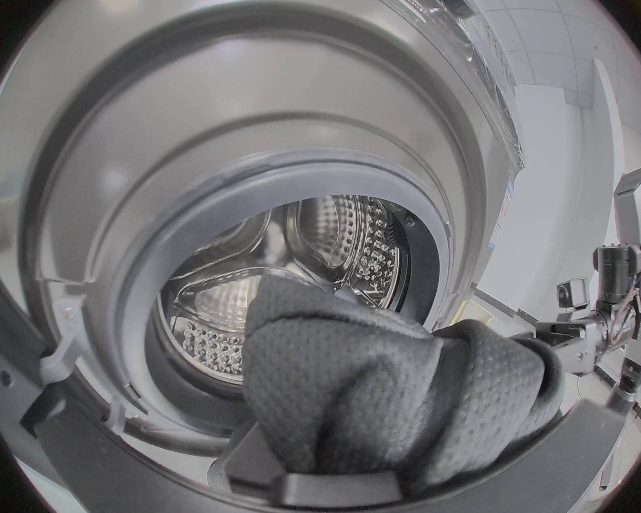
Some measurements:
Operator: I need to know which of point (175, 225) and point (197, 293) is farther from the camera.
Robot: Point (197, 293), it's more distant.
Operator: I'd like to know which is nearer the camera: point (282, 267) or point (265, 103).
Robot: Should be point (265, 103).
Operator: Estimate the camera's range to point (435, 185). Give it in centimetres.
Robot: Roughly 14.8 cm.
